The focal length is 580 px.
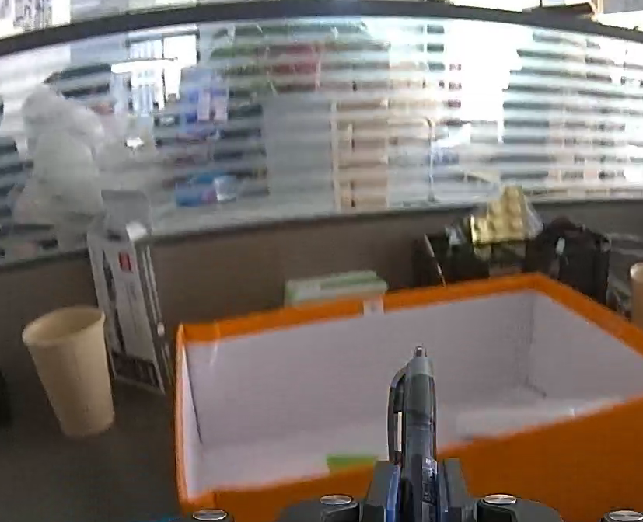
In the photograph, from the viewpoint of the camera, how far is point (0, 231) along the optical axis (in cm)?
52.0

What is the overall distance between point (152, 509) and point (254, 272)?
0.272 metres

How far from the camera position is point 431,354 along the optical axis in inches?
17.53

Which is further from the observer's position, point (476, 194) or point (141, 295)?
point (476, 194)

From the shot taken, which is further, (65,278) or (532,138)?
(532,138)

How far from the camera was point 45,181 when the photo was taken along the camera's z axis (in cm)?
51.9

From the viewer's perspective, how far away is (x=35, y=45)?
0.482m

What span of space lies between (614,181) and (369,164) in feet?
1.026

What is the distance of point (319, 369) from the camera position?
16.82 inches

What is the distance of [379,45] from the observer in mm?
552

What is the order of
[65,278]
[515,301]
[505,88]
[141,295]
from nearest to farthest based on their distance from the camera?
[515,301], [141,295], [65,278], [505,88]

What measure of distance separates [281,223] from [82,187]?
0.661 ft

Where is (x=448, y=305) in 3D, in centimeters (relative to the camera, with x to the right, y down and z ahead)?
(9.7, 3.4, 43.6)

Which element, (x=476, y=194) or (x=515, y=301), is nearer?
(x=515, y=301)

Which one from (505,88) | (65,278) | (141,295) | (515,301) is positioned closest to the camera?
(515,301)

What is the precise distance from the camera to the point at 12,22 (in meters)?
2.938

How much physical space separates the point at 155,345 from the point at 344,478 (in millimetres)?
323

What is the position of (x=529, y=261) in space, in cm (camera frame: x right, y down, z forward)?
(19.3, -0.2, 51.9)

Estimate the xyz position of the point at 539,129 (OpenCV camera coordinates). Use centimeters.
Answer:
(23.8, -15.3, 60.8)

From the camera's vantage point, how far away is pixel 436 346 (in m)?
0.444

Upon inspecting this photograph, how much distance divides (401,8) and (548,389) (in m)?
0.393

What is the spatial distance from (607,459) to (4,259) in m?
0.551

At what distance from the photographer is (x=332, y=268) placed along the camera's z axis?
1.945ft
